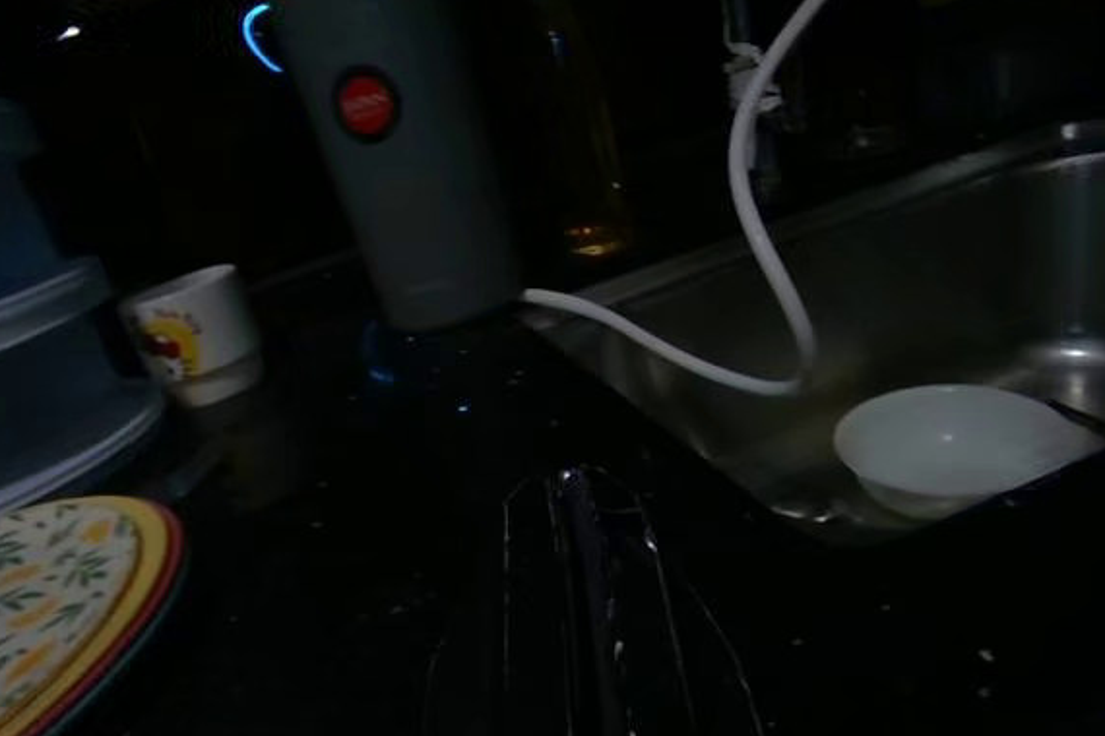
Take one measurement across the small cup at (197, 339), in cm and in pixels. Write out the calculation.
True size ≈ 7.9 cm
Opposite edges: (143, 361), (253, 318)
Apparent size = √((253 - 143)² + (361 - 318)²) = 118 px
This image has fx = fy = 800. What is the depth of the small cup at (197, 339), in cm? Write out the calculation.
Distance from the camera = focal length × true size / apparent size = 800 × 7.9 / 118 = 53.6 cm
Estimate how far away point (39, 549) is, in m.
0.354
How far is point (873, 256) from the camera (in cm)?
64.1
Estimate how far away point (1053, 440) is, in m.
0.560
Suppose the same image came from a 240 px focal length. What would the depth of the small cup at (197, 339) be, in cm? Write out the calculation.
Distance from the camera = focal length × true size / apparent size = 240 × 7.9 / 118 = 16.1 cm
